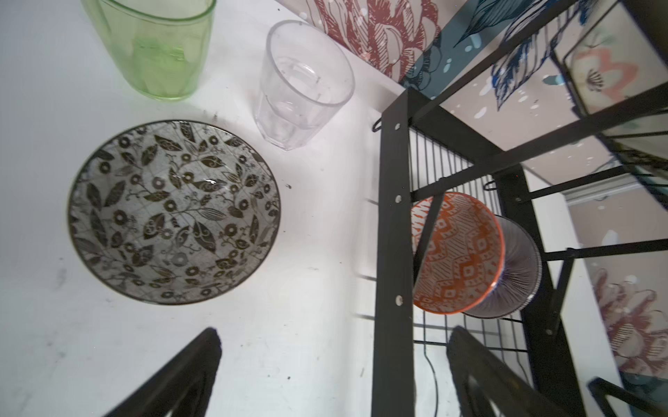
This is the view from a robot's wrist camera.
Is the green tumbler closer to the image's right edge than to its left edge?
(A) no
(B) yes
Answer: (A) no
Which side should I shove the leaf-patterned bowl at <175, 207> from, left or right, so it slides out of the frame across the more distant side edge?
(A) left
(B) right
Answer: (A) left
If the photo were mistakenly rotated 180 degrees and then flipped top-to-bottom, which side of centre would the green tumbler be on, left or right?
(A) left
(B) right
Answer: (B) right
